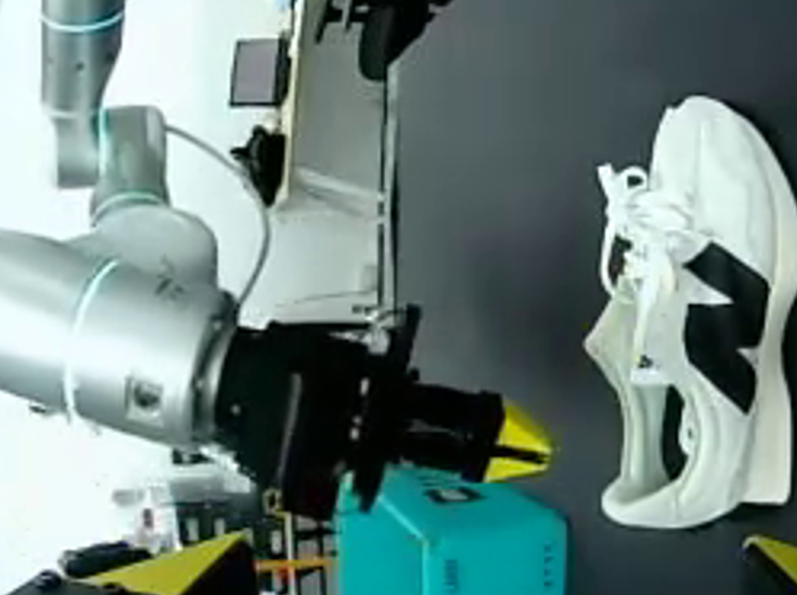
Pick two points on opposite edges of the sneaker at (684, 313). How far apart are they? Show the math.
True size ~ 12.0 cm
Opposite edges: (605, 308), (784, 321)
Size in the image = sqrt((784 - 605)**2 + (321 - 308)**2) = 179 px
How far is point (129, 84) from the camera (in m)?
2.931
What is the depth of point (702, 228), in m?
0.419
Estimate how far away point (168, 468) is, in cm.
304.0
